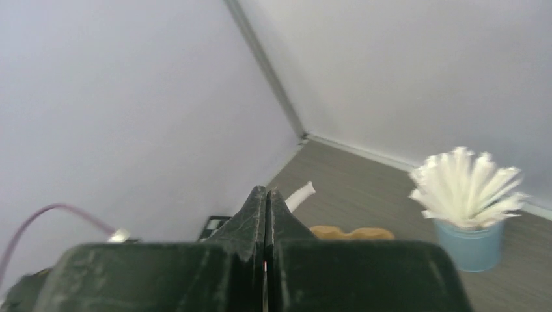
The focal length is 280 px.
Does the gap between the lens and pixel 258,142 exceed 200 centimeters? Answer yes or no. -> No
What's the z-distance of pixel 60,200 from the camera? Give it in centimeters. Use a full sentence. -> Pixel 60,200 sits 69.1 centimeters from the camera.
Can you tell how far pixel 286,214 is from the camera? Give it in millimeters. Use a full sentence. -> From the viewpoint of this photo, pixel 286,214 is 102 millimeters away.
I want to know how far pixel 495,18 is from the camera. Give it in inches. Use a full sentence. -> Relative to the camera, pixel 495,18 sits at a depth of 16.0 inches.
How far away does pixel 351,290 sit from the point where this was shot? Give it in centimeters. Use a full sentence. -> Pixel 351,290 is at a depth of 3.0 centimeters.
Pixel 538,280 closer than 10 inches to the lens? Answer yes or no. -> No
